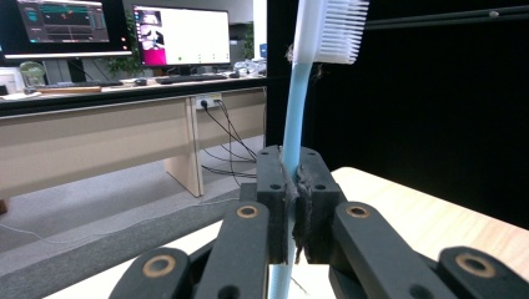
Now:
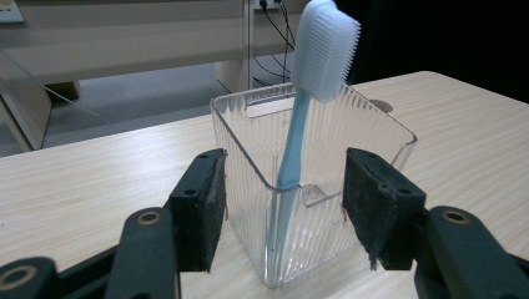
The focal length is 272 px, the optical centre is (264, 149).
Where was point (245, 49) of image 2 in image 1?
[191, 144]
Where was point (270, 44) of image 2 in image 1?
[214, 136]
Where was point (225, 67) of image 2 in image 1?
[173, 160]
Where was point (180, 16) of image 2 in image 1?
[124, 123]
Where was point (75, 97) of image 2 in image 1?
[3, 211]
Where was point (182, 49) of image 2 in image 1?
[128, 152]
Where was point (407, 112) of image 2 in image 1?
hidden
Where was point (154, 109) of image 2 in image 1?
[98, 212]
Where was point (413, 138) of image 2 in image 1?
out of view
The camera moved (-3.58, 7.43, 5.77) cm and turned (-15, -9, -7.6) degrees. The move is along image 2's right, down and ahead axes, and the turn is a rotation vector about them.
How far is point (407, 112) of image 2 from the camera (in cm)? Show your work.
Match in image 1: hidden, so can't triangulate
Depth by eye ≈ 42.7 cm
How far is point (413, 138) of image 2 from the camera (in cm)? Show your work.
Match in image 1: out of view, so can't triangulate
Depth by eye ≈ 17.1 cm
